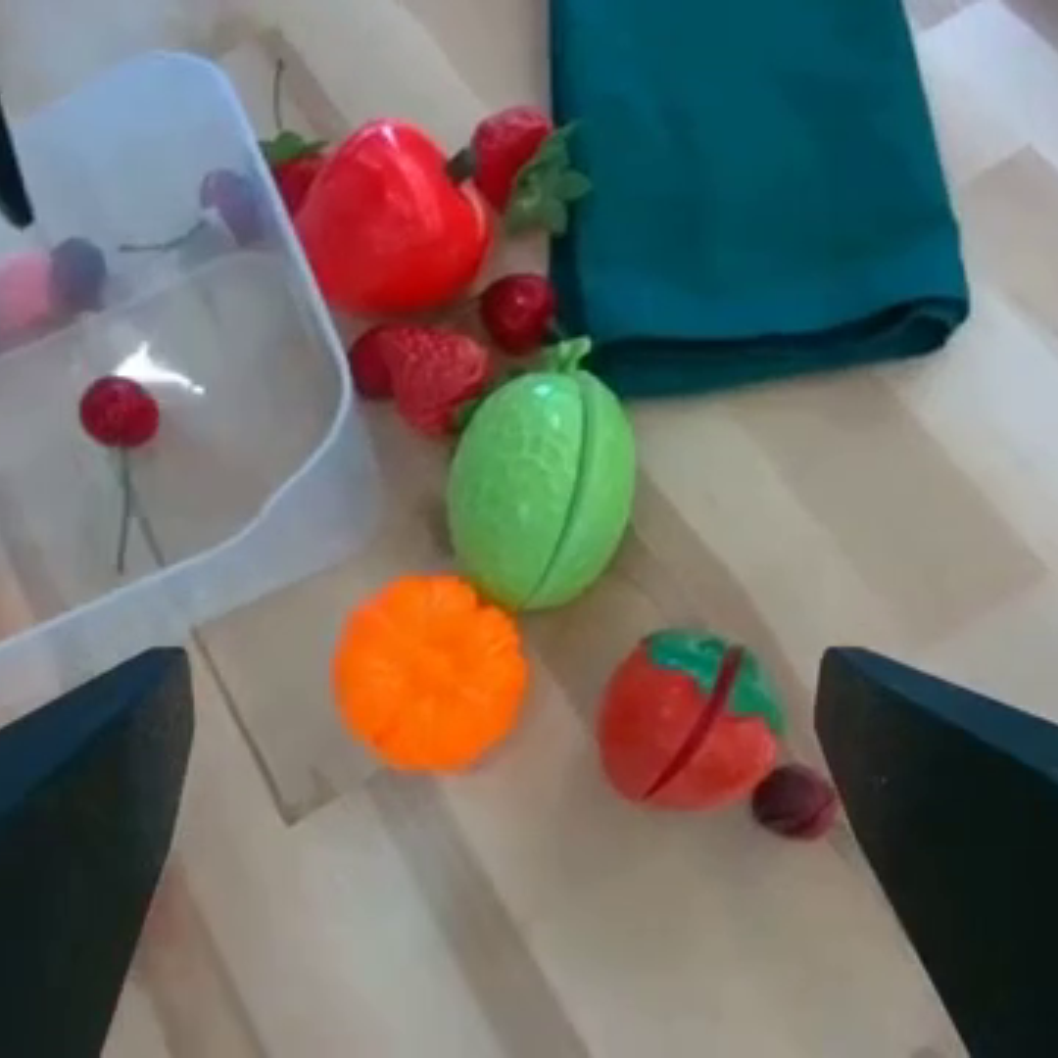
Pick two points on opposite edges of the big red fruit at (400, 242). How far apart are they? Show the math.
Physical size ≈ 5.8 cm
Edge pixels: (329, 150), (447, 304)
Size in pixels = √((447 - 329)² + (304 - 150)²) = 194 px
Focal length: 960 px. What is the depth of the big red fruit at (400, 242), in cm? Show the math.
Depth = focal length × physical size / size in pixels = 960 × 5.8 / 194 = 28.7 cm
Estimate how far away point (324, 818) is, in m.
0.272
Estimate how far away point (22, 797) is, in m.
0.069
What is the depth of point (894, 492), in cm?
27.6
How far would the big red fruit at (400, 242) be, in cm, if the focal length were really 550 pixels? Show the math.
Depth = focal length × physical size / size in pixels = 550 × 5.8 / 194 = 16.4 cm
